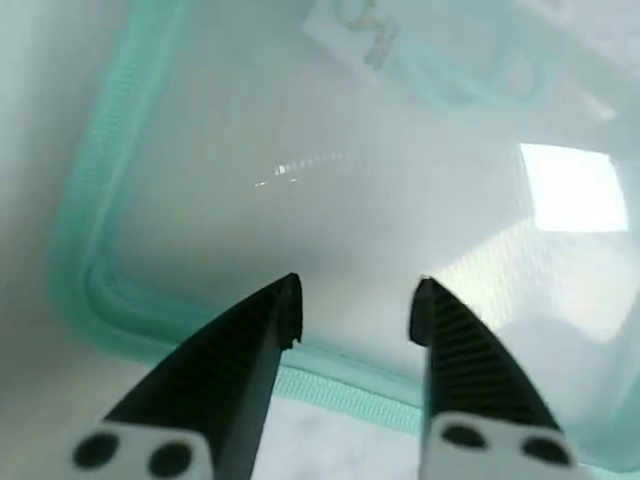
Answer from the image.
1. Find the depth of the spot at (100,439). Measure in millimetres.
77
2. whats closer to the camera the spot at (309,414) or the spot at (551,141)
spot at (309,414)
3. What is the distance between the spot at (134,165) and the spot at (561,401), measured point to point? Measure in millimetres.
165
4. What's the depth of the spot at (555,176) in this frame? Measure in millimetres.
173
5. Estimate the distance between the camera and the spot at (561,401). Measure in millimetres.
165
